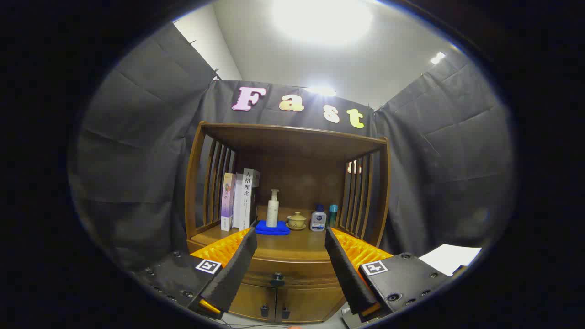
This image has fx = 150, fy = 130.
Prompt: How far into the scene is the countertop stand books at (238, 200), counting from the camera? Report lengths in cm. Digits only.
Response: 48.5

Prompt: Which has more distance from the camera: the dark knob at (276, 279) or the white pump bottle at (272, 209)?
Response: white pump bottle

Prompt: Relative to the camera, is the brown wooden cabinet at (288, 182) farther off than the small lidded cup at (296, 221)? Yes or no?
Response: Yes.

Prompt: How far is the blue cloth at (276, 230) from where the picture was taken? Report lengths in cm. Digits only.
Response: 48.8

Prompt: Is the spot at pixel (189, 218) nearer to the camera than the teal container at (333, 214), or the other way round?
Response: spot at pixel (189, 218)

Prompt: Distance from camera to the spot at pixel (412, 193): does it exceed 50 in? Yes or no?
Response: No.

